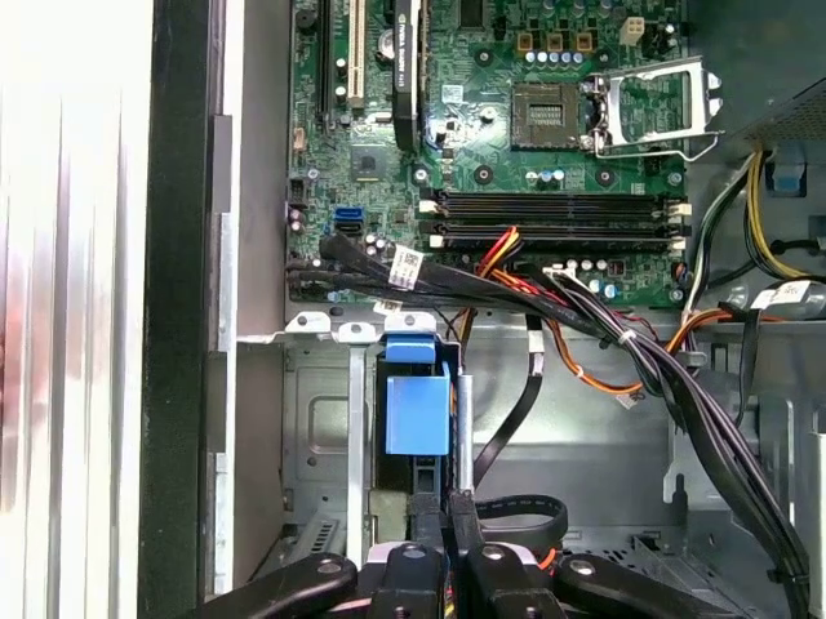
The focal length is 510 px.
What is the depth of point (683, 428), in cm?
23.7
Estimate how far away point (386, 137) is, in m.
0.315
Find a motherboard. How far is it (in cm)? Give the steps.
Pixel: (448, 121)
Edges: (291, 154), (673, 154)
Span in pixels = 673 - 291 = 382 px
Actual span ≈ 22.9 cm
Distance = focal length · actual span / span in pixels = 510 · 22.9 / 382 = 30.6 cm
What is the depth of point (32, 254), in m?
0.333
